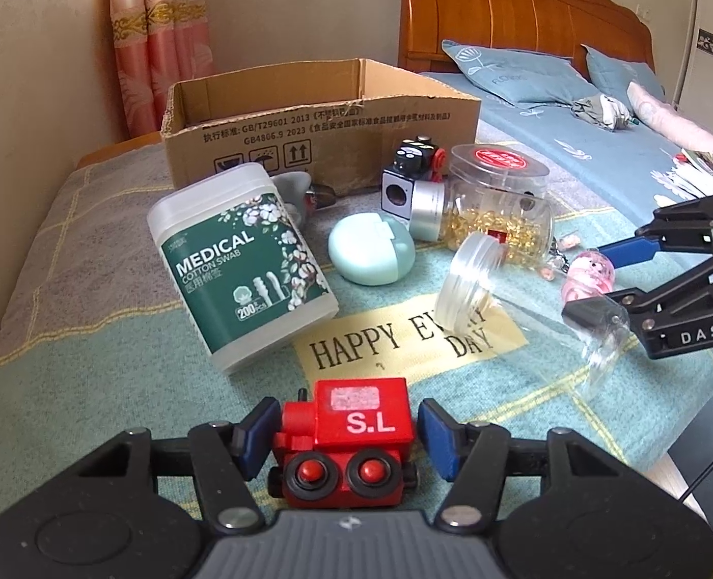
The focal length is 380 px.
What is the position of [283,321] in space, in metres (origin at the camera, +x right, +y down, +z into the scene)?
(-0.029, 0.013, 0.152)

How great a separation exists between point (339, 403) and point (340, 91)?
457mm

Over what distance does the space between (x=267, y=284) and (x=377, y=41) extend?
58.92 inches

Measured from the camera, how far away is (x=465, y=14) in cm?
112.2

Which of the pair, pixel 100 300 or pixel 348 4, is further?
pixel 348 4

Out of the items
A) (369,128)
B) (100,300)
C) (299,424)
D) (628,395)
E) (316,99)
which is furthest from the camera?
(316,99)

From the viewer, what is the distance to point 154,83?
1.933ft

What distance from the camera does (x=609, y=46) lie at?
132.6 cm

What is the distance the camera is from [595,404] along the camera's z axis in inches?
6.38

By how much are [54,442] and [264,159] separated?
0.216 m

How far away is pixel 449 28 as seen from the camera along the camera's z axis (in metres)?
1.145

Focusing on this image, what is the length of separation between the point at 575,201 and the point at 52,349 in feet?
1.449

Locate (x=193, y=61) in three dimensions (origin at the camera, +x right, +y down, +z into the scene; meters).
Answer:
(-0.417, -0.601, 0.793)

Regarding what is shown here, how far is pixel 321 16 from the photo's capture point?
3.752ft

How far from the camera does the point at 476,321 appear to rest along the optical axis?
0.176 meters

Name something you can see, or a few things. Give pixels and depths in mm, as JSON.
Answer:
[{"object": "cardboard box", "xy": [313, 121], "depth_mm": 240}, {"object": "red toy train", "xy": [349, 444], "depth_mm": 118}]

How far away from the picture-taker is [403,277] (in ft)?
0.745

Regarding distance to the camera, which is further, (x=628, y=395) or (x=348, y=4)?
(x=348, y=4)
